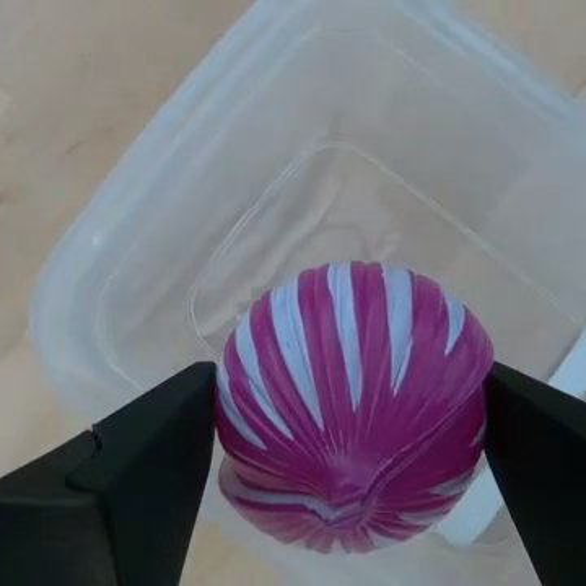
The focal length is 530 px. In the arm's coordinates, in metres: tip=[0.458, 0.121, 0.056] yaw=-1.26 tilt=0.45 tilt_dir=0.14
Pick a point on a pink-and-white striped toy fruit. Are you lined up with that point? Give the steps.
Pink-and-white striped toy fruit: at (355, 365)
Where the gripper would land: (352, 389)
Error right in the image ≈ -0.003 m
Error up in the image ≈ 0.006 m
Image right, in the arm's axes = (cos(yaw), sin(yaw)) = (cos(-1.26), sin(-1.26)) = (0.306, -0.952)
Image up, in the arm's axes = (-sin(yaw), cos(yaw)) = (0.952, 0.306)
Move = error right × image right + error up × image up = -0.003 × (0.306, -0.952) + 0.006 × (0.952, 0.306) = (0.005, 0.005) m
New position = tip + move = (0.458, 0.121) + (0.005, 0.005) = (0.463, 0.126) m
Length of the move = √(0.005² + 0.005²) = 0.007 m
Lined up (within 0.02 m)? 0.007 < 0.02, so yes
